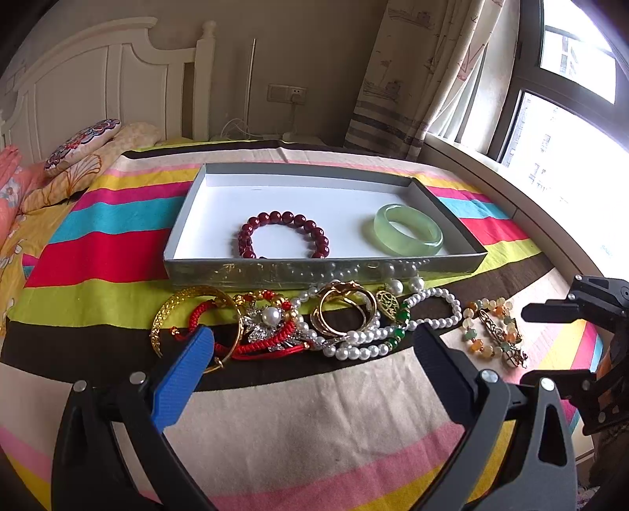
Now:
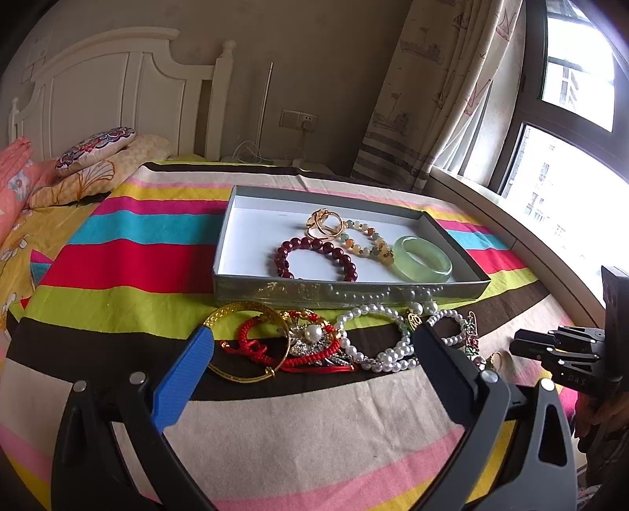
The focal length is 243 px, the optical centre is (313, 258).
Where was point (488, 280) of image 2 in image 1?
[484, 252]
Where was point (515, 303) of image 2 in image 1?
[516, 278]
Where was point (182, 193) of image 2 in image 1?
[157, 178]
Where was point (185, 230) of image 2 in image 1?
[155, 215]
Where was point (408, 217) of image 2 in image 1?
[396, 185]
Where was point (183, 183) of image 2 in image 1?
[160, 167]
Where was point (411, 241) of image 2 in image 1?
[396, 209]
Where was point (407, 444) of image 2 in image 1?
[377, 447]
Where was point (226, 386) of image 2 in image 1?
hidden
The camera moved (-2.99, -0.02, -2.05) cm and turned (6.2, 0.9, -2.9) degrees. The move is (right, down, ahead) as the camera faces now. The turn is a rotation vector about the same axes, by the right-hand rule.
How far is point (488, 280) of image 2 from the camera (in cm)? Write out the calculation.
Match in image 1: (484, 252)
Lens distortion: too large to triangulate
Estimated depth ≈ 23.1 cm
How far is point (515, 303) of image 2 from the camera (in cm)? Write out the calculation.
Match in image 1: (516, 278)
Lens distortion: too large to triangulate
Estimated depth ≈ 25.7 cm
